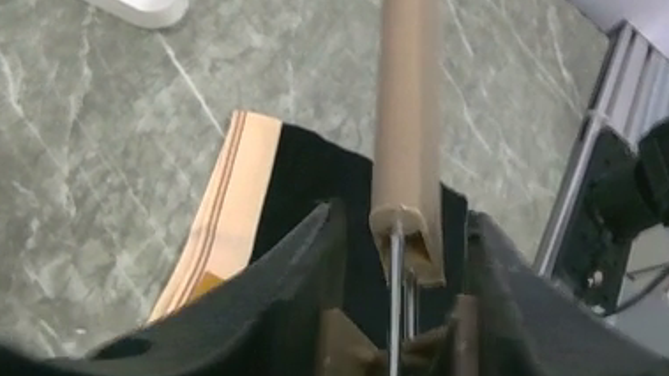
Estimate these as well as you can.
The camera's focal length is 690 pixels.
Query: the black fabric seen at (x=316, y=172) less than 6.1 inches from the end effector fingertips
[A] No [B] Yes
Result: [A] No
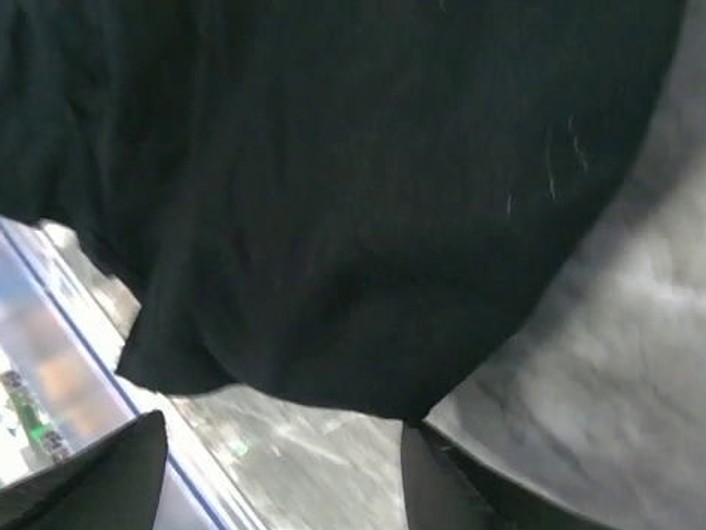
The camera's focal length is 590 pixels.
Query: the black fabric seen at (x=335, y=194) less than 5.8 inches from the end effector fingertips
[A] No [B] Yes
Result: [B] Yes
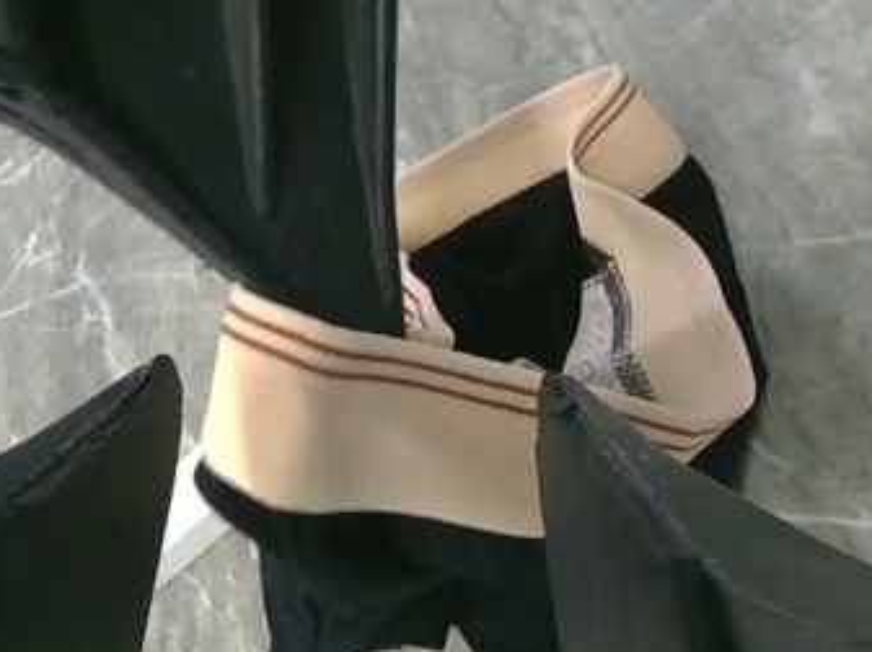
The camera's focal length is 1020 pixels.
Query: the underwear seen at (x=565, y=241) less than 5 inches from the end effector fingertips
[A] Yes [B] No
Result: [B] No
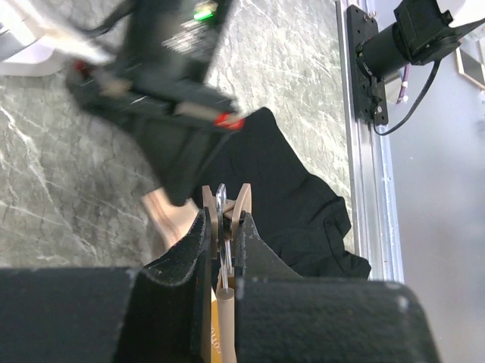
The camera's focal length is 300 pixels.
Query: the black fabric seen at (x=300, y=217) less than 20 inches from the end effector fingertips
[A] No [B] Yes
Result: [B] Yes
